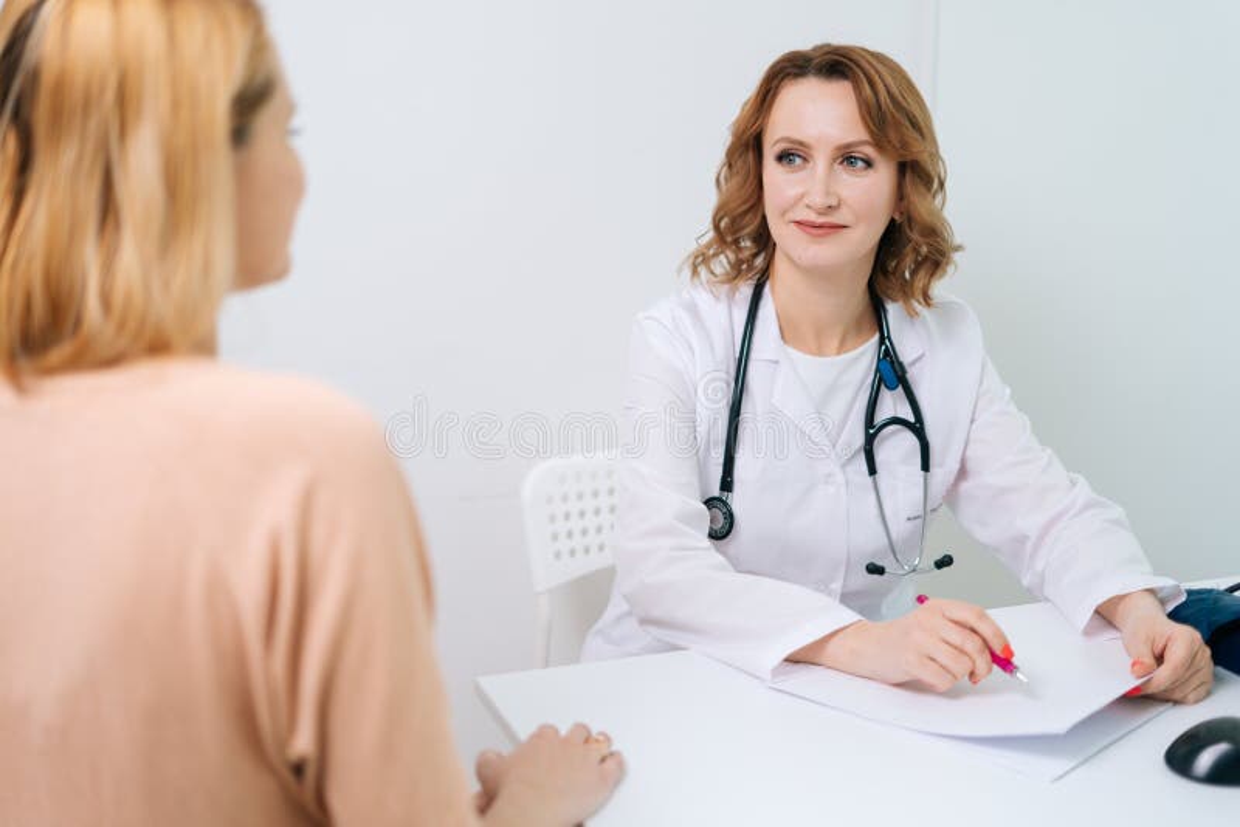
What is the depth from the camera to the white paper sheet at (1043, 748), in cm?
96.5
